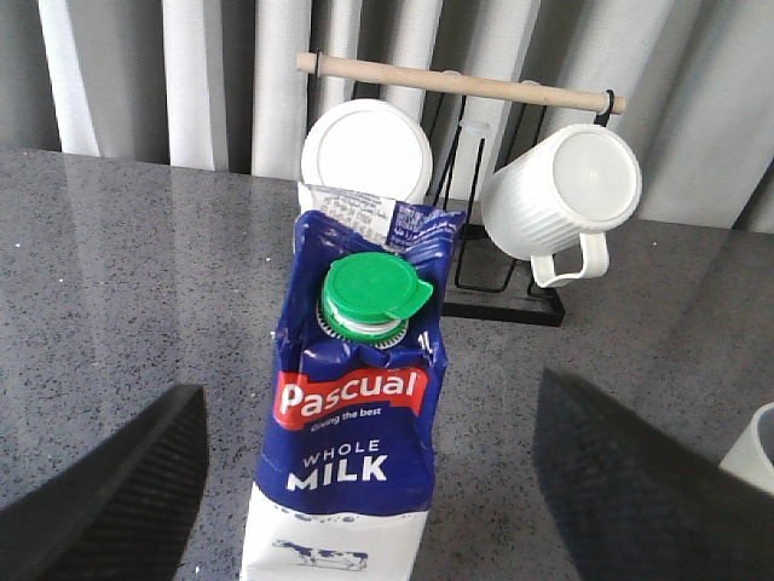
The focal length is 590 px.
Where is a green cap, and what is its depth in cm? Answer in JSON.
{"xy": [375, 291], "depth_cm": 18.7}
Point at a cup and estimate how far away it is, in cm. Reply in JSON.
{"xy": [573, 188], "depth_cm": 39.2}
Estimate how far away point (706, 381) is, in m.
0.46
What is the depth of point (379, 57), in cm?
55.5
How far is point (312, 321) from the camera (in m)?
0.19
